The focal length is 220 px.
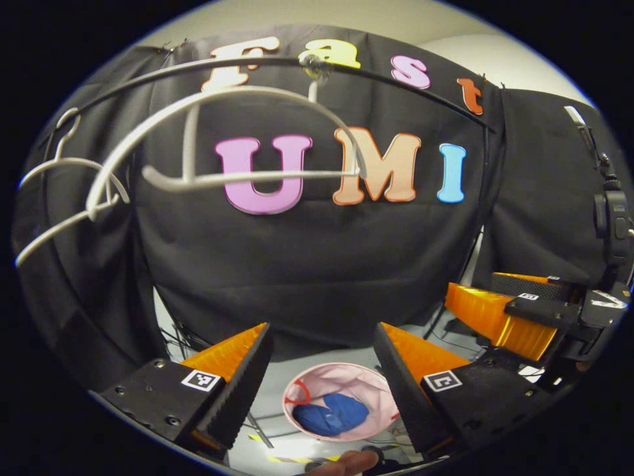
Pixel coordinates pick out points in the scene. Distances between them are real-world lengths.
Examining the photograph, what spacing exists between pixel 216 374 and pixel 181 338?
1.173 meters

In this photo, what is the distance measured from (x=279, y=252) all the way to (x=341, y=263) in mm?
219

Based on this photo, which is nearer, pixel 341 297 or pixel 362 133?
pixel 362 133

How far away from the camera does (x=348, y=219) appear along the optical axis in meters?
0.665

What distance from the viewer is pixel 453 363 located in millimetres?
73

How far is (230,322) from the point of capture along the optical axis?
2.552 ft

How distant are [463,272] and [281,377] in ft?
3.823

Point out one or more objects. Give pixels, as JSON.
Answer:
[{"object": "crumpled blue clothes", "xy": [331, 415]}]

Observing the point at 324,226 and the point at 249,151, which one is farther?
the point at 324,226

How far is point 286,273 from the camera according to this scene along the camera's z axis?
2.321 ft

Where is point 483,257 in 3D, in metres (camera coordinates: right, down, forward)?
(0.676, 0.085, 0.660)

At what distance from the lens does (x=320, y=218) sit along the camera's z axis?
2.117ft

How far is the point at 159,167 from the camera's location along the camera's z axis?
0.481m

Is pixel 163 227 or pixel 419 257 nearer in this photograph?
pixel 163 227

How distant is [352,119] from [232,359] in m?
0.660

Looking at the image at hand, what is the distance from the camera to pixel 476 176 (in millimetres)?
595

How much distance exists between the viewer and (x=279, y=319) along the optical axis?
79.2 centimetres

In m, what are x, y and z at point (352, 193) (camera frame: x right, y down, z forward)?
(0.105, -0.152, 0.611)
